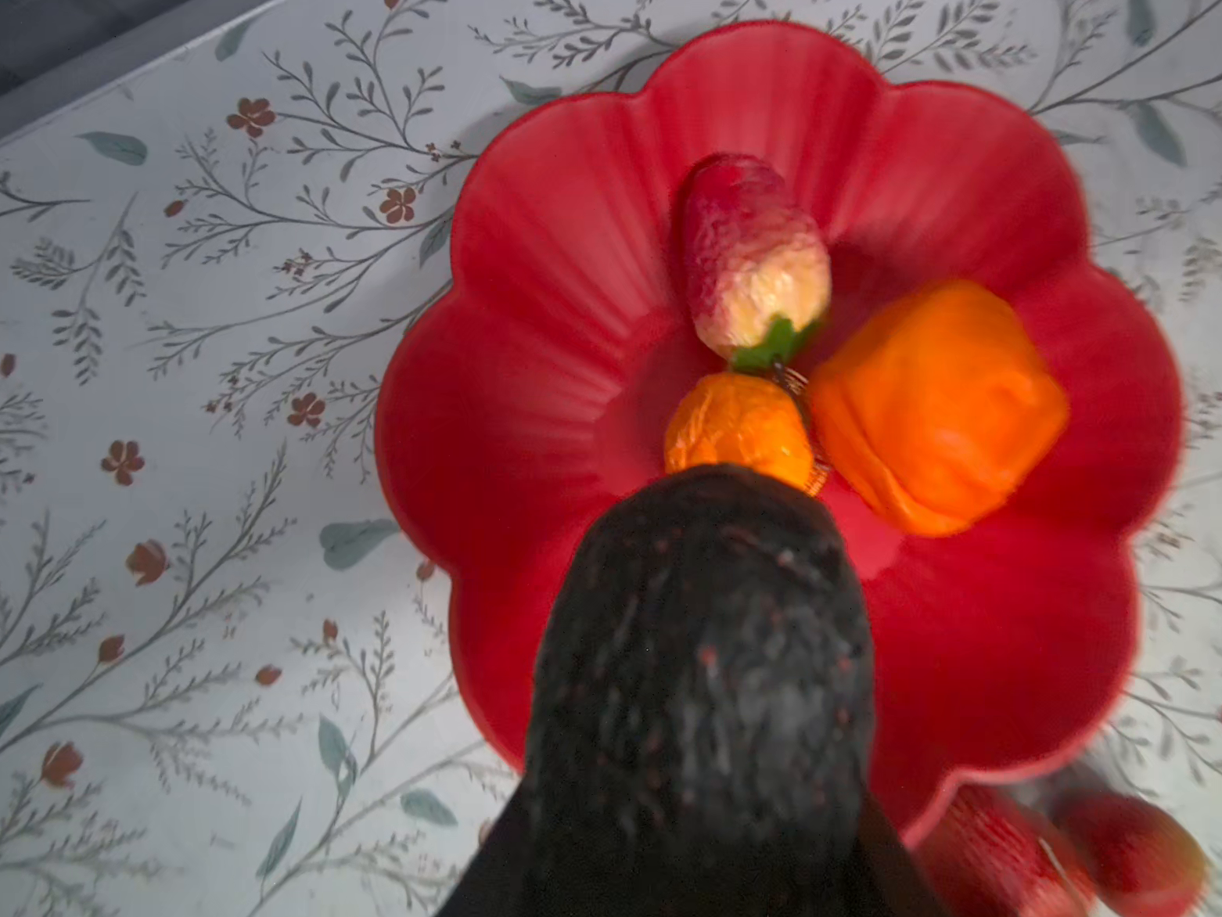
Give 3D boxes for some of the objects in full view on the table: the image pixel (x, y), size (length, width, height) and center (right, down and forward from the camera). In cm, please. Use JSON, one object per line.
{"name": "red fruit", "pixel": [756, 264], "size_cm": [7.1, 4.7, 5.1], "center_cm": [5.2, -6.6, 19.3]}

